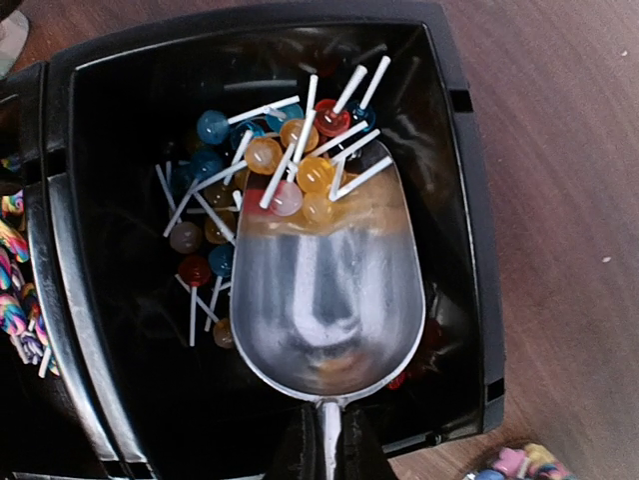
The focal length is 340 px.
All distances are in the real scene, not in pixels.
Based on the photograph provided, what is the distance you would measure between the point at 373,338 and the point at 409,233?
3.7 centimetres

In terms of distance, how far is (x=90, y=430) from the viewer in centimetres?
7.2

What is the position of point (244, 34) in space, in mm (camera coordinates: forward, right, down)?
(81, -23, -57)

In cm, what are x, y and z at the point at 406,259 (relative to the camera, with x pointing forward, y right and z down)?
(10.9, 2.7, 0.7)

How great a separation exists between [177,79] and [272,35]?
3.5cm

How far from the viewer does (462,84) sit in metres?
0.090

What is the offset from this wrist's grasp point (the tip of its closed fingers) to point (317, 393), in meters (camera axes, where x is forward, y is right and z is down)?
(-0.004, -0.004, -0.011)

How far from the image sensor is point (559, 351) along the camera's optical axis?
17.5 centimetres

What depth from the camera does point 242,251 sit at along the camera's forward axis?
11.2 cm

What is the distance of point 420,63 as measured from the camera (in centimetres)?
9.5

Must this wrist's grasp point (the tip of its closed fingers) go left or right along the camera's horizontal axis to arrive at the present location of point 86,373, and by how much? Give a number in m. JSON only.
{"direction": "left", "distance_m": 0.067}

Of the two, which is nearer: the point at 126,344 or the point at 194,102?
the point at 126,344

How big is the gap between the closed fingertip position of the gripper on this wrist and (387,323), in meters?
0.035

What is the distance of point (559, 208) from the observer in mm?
175

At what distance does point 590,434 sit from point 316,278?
255mm

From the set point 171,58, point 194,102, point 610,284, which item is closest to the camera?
point 171,58

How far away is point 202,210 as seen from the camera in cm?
14.1

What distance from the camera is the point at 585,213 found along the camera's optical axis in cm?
17.5

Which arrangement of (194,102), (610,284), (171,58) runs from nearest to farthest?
(171,58) → (194,102) → (610,284)

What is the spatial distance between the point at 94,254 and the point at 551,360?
0.242 meters

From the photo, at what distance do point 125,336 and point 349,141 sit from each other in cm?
10.5

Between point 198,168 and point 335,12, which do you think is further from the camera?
point 198,168

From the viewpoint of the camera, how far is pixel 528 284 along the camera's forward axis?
175 mm

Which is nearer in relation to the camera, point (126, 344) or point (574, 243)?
point (126, 344)

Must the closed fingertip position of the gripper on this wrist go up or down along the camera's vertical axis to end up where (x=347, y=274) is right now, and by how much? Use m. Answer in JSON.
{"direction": "up", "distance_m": 0.042}

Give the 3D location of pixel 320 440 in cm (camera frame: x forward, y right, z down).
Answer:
(7.2, -0.1, 4.9)

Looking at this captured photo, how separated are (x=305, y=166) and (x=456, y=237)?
0.060 m
